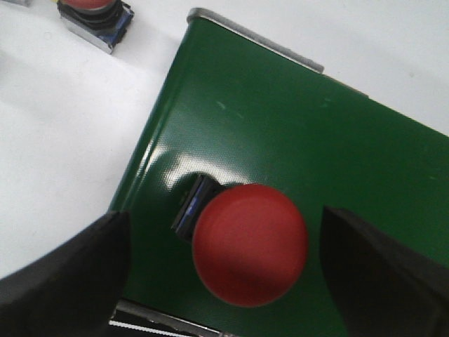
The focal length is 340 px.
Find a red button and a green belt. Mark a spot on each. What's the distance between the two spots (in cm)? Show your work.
Red button: at (250, 243), depth ~ 11.7 cm
Green belt: at (281, 119), depth ~ 19.2 cm
Offset in the image plane ~ 5.4 cm
Depth offset = 19.2 - 11.7 = 7.5 cm
Total distance = sqrt(offset in the image plane**2 + depth offset**2) = sqrt(5.4**2 + 7.5**2) = 9.2 cm
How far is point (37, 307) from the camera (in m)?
0.065
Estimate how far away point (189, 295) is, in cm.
17.8
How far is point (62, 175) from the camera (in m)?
0.234
